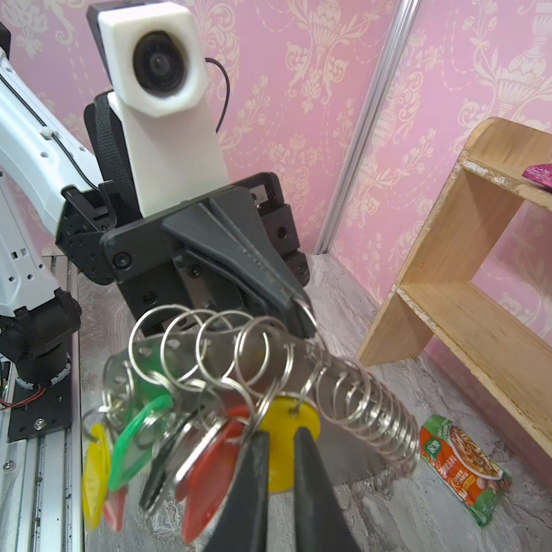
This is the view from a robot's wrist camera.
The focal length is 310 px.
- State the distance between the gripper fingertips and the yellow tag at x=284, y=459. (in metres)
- 0.005 metres
